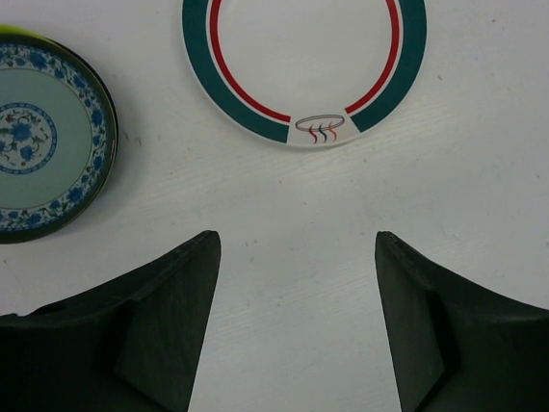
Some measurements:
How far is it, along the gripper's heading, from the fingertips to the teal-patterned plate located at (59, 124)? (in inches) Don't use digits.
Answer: five inches
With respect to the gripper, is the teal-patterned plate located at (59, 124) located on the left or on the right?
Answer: left
